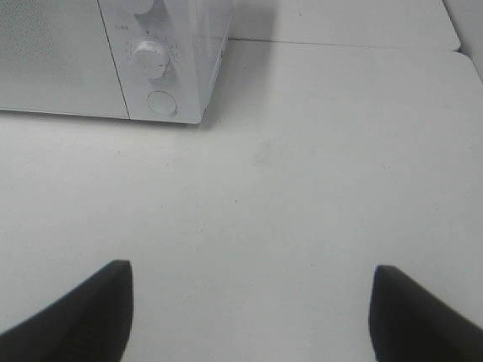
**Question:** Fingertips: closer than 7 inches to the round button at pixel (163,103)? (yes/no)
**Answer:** No

